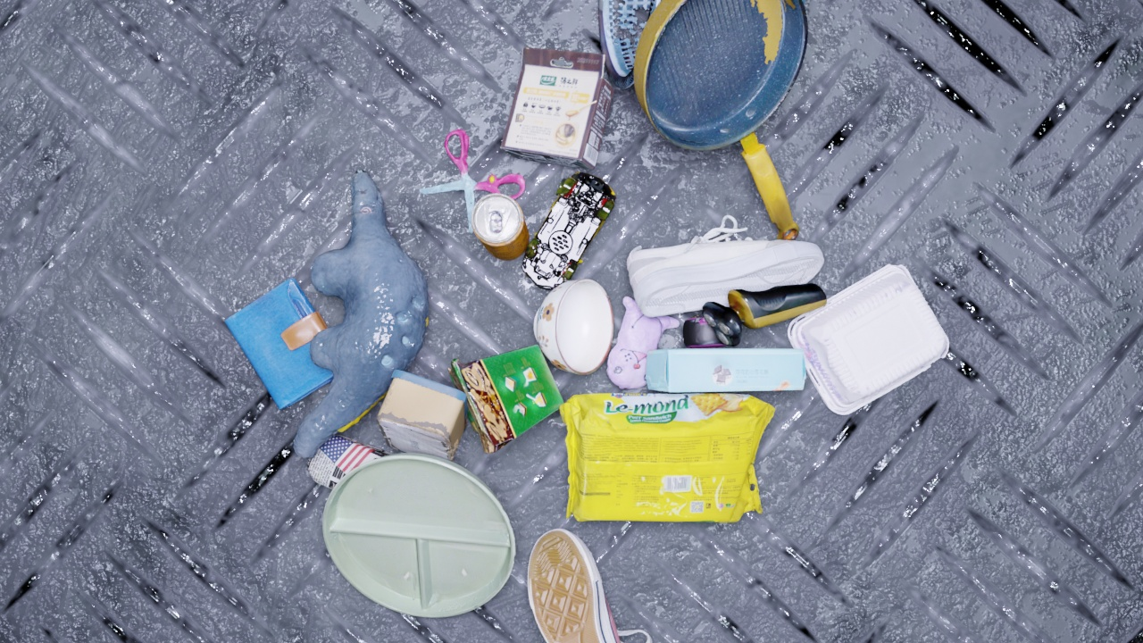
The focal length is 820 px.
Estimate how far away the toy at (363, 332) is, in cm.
97.4
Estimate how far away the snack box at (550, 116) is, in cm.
98.6
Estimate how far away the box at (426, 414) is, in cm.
92.8
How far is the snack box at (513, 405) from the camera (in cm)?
97.5
